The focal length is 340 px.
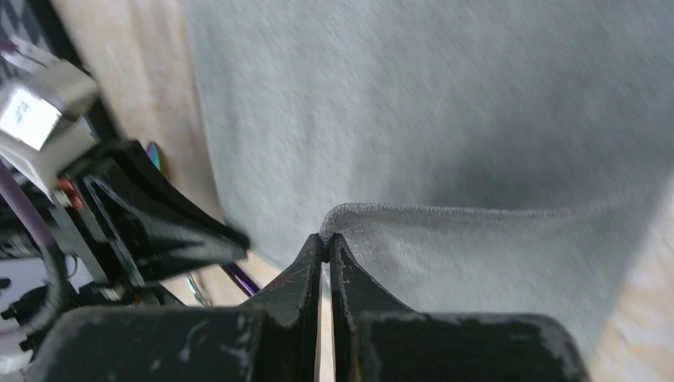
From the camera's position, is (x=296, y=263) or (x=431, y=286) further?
(x=431, y=286)

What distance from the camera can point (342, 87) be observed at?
181 millimetres

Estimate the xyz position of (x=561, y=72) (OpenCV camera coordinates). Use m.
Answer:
(0.081, -0.044, 0.123)

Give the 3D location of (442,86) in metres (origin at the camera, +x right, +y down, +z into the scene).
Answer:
(0.046, -0.047, 0.151)

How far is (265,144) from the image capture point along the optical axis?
0.776 feet

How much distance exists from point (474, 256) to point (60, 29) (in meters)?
0.456

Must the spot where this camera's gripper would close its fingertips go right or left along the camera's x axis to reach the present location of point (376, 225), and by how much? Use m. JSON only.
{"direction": "right", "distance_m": 0.024}

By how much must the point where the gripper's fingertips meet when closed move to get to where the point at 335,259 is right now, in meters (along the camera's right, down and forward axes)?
(0.003, 0.001, -0.038)

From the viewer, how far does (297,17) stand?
0.597ft

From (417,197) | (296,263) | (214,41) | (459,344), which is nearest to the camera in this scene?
(459,344)

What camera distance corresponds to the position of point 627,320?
140 mm

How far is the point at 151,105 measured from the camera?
0.312 metres

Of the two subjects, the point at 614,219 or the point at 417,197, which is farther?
the point at 417,197

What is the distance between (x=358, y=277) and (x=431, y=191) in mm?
90

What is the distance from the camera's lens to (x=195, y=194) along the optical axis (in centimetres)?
32.5

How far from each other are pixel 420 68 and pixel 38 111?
20.9 centimetres

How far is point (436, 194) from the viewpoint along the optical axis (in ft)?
0.560

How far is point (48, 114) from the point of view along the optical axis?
0.630ft

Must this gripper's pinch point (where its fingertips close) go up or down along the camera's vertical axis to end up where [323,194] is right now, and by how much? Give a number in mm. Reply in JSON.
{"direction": "up", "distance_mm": 20}

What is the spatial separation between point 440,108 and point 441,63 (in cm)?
1.9

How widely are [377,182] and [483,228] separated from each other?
59 millimetres

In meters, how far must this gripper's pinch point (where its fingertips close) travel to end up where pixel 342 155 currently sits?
0.065

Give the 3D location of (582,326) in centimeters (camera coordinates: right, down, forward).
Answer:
(11.0, 6.0, 15.2)

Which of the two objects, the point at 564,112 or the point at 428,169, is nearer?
the point at 564,112

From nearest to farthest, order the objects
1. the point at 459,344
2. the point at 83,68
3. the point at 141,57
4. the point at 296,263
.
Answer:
the point at 459,344 → the point at 296,263 → the point at 141,57 → the point at 83,68

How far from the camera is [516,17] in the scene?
12.5 cm

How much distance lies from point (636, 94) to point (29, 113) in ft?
0.931
